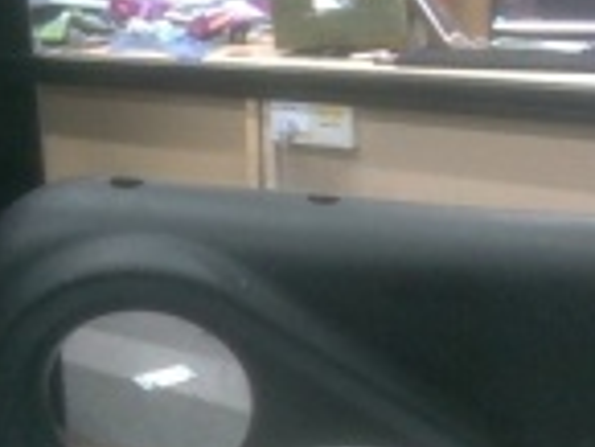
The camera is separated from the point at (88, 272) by 7.7 centimeters.
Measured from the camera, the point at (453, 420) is 8.0 centimeters away.
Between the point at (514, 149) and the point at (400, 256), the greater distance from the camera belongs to the point at (514, 149).
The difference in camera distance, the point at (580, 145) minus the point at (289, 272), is 145.5 centimeters.
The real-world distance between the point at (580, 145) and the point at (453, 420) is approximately 153.3 centimeters.
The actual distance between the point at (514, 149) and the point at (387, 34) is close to 38.7 centimeters.
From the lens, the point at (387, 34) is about 180.5 centimeters away.
